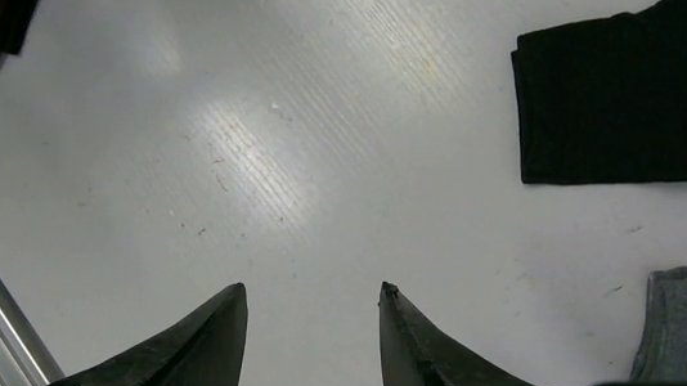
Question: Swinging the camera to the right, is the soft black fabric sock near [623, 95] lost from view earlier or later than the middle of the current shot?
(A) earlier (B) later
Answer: (B)

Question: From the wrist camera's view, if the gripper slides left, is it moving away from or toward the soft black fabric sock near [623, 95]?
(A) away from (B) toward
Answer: (A)

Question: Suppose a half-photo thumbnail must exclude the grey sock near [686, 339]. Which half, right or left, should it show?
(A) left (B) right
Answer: (A)

